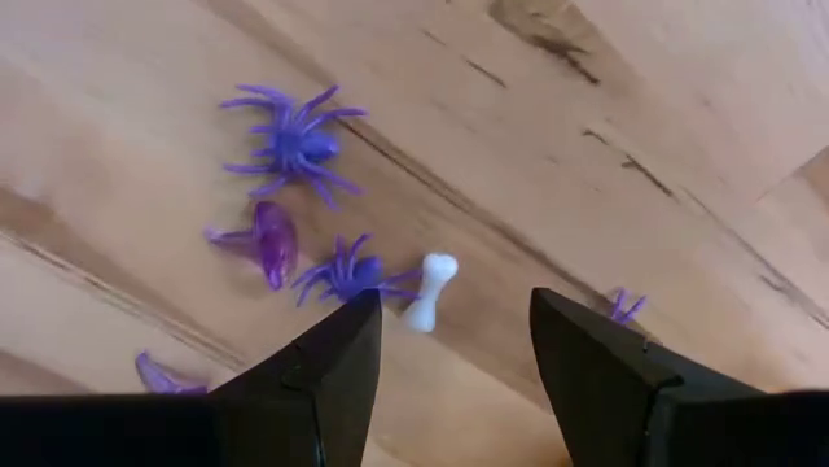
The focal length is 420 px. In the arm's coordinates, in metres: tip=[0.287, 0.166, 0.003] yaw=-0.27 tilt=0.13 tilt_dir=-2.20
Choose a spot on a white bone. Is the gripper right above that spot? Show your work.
White bone: pixel (431, 291)
Spot straight below the gripper: (461, 283)
Gap right in the image ≈ -0.008 m
Gap up in the image ≈ -0.001 m
Image right, in the arm's axes = (cos(yaw), sin(yaw)) = (cos(-0.27), sin(-0.27)) = (0.964, -0.267)
Image up, in the arm's axes = (-sin(yaw), cos(yaw)) = (0.267, 0.964)
Move = gap right · image right + gap up · image up = -0.008 · (0.964, -0.267) + (-0.001) · (0.267, 0.964) = (-0.008, 0.001) m
Goal = tip + move = (0.287, 0.166) + (-0.008, 0.001) = (0.279, 0.167) m
Length of the move = √((-0.008)² + 0.001²) = 0.008 m
Lined up (within 0.02 m)? 0.008 < 0.02, so yes
